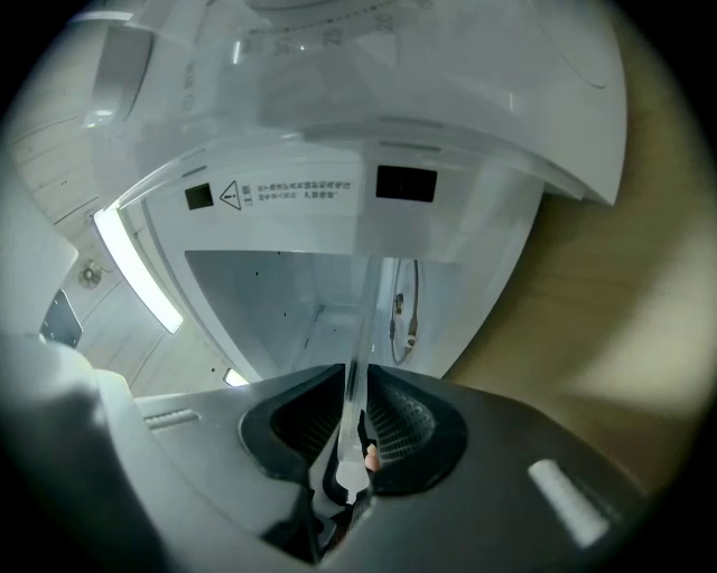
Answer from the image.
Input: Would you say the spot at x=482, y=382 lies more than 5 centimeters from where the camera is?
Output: yes
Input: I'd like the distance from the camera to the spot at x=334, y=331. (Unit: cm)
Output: 42.5 centimeters or so.
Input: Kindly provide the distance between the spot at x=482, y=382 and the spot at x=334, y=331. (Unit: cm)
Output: Around 35.6 centimeters, point to point.
